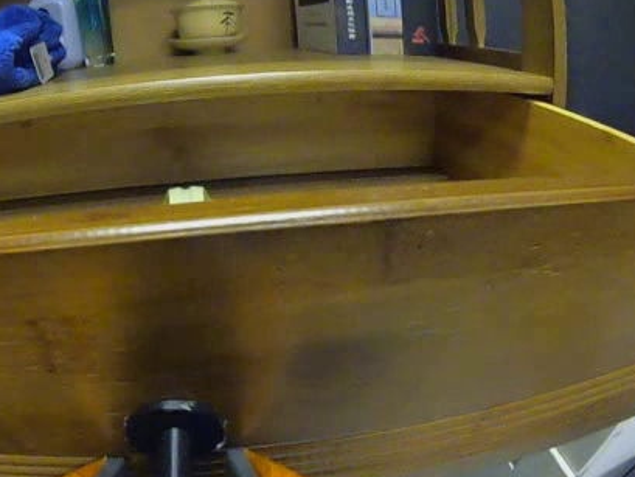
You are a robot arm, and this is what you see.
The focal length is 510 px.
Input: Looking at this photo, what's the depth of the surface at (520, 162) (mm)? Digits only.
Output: 347
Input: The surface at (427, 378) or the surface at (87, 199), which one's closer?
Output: surface at (427, 378)
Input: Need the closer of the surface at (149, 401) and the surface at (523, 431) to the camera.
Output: surface at (149, 401)
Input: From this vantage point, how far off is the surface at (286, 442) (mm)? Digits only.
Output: 144
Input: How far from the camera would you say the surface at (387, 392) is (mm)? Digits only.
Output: 143
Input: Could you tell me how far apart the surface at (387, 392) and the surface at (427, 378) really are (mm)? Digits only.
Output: 13
